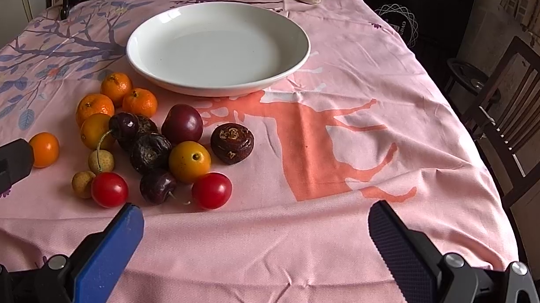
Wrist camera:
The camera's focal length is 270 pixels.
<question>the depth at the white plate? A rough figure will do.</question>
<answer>about 38 centimeters</answer>
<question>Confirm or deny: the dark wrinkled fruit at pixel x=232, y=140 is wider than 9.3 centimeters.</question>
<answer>no</answer>
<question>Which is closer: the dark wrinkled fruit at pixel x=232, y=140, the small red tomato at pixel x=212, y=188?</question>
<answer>the small red tomato</answer>
